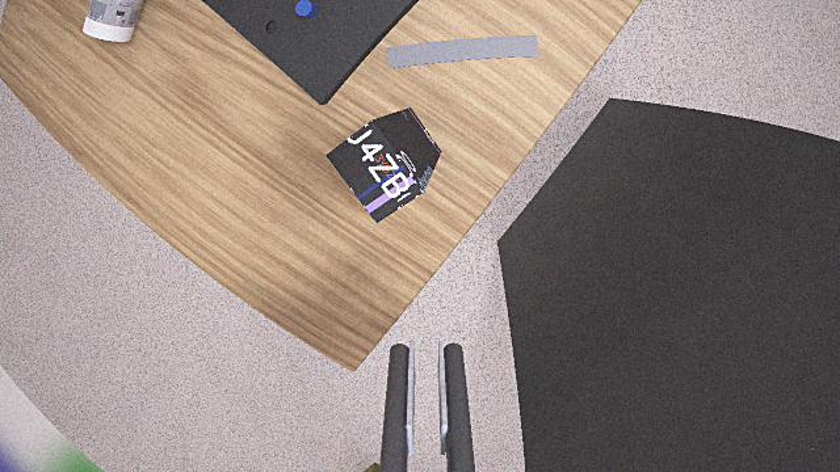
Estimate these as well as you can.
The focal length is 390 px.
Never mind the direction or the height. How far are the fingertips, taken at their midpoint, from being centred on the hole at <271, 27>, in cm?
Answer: 20 cm
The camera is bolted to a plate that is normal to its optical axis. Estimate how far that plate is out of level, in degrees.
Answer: 22°
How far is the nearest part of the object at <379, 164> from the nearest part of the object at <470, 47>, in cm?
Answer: 3 cm
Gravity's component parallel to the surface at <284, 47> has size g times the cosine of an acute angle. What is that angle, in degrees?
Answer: 90°
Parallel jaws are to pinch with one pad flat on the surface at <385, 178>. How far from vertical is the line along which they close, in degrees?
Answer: 0°
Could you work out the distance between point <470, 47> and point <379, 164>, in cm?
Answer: 15 cm
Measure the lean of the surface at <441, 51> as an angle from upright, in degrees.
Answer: 90°
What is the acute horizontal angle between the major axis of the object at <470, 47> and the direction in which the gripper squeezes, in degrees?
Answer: 5°
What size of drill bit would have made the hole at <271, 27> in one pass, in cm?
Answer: 1 cm
